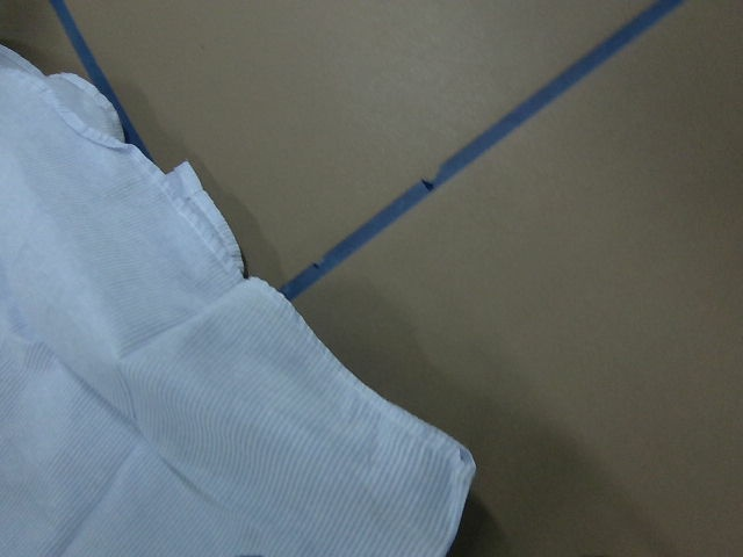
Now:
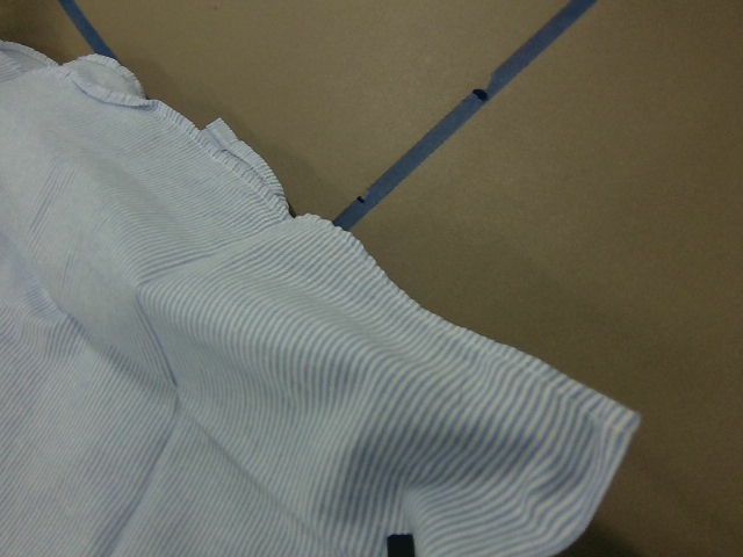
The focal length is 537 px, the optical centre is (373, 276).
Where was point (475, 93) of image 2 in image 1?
[423, 182]
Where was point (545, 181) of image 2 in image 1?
[470, 276]
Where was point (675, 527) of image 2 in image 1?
out of view
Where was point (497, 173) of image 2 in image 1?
[432, 261]
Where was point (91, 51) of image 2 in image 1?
[77, 68]
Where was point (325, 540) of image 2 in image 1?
out of view
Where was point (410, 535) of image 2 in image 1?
out of view
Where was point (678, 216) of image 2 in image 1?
[570, 326]
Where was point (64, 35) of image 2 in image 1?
[56, 43]
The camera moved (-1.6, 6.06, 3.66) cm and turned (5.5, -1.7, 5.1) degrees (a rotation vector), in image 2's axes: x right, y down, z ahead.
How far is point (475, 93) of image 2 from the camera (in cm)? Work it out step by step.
Match in image 1: (423, 182)
Lens distortion: small
With the camera's turn undone = (423, 182) rotated by (-5.5, 1.7, -5.1) degrees = (432, 229)
Shift in y = 229 - 93 = 136 px
Pixels from centre = 229 - 276 = -47 px
Depth = (focal length * move down - pixels from centre * move ahead) / shift = (537 * 6.06 - (-47) * 3.66) / 136 = (3254.22 - (-172.02)) / 136 = 3426.24 / 136 = 25.2 cm
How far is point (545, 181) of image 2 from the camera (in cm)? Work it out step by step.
Match in image 1: (470, 276)
Lens distortion: small
With the camera's turn undone = (470, 276) rotated by (-5.5, 1.7, -5.1) degrees = (489, 318)
Shift in y = 318 - 181 = 137 px
Pixels from centre = 318 - 276 = 42 px
Depth = (focal length * move down - pixels from centre * move ahead) / shift = (537 * 6.06 - 42 * 3.66) / 137 = (3254.22 - 153.72) / 137 = 3100.5 / 137 = 22.6 cm
